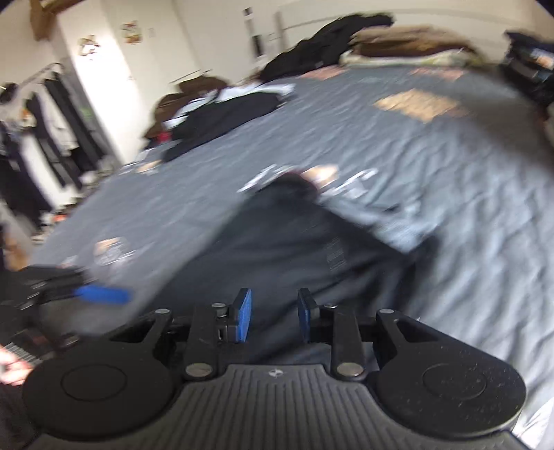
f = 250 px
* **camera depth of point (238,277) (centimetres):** 23.5
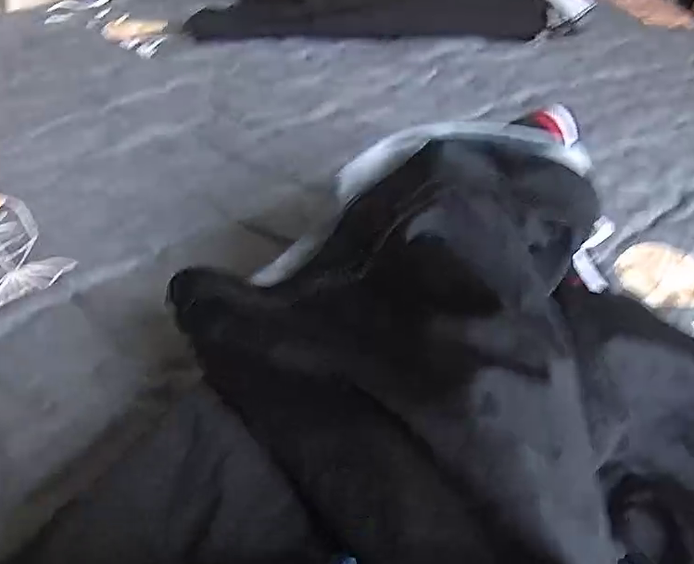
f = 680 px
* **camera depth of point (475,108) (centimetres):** 58.0
